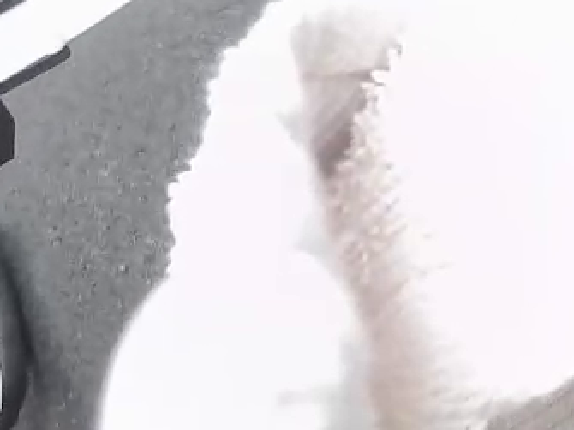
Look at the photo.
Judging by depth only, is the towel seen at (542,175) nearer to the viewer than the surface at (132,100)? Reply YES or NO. YES
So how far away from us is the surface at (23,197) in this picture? 39.8 centimetres
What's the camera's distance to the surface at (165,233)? 30.6 centimetres
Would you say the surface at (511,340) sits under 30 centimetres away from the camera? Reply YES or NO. YES
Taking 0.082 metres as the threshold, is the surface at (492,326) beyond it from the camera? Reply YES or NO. YES
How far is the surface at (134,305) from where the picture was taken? 30.8 centimetres
